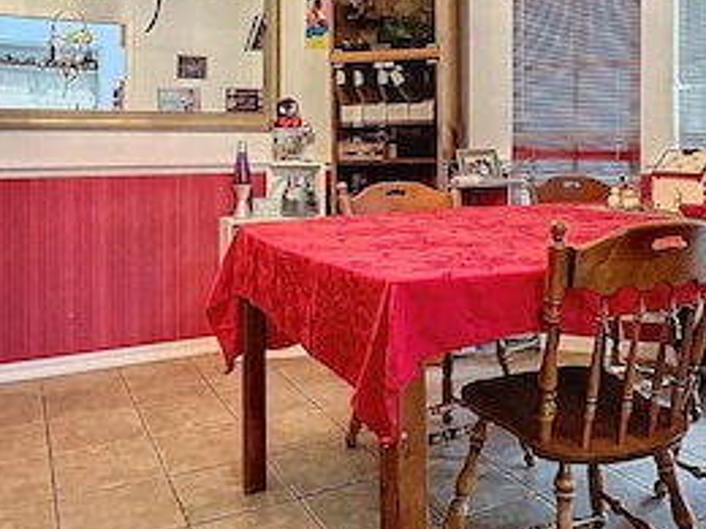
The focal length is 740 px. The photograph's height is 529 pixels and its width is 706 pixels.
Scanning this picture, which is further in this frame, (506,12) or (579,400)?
(506,12)

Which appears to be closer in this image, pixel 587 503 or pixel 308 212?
pixel 587 503

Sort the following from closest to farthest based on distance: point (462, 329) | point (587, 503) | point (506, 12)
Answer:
point (462, 329) → point (587, 503) → point (506, 12)

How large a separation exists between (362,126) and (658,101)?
153cm

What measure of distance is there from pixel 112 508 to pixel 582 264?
1.65 meters

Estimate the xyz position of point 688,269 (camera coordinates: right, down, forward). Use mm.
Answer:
(692, 0, 1505)

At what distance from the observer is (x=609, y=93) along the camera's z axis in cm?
353

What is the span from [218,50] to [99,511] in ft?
7.30

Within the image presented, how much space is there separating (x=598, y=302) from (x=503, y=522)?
89cm

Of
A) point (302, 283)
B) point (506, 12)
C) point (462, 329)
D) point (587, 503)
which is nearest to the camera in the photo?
point (462, 329)

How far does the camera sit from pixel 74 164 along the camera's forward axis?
3510 mm

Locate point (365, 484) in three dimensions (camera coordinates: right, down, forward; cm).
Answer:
(5, 66, 248)

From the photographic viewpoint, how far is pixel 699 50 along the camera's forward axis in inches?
128

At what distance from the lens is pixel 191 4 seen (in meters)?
3.57

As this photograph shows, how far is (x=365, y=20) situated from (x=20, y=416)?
97.1 inches

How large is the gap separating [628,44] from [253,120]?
1944 millimetres

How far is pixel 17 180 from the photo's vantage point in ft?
11.3

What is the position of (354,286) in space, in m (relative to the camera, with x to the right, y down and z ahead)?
(0.01, 0.03, 1.53)

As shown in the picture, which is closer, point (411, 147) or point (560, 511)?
point (560, 511)

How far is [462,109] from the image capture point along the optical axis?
12.7 feet

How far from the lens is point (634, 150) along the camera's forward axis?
3509 mm

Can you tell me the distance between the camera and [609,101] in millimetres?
3536

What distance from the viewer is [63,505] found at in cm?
241
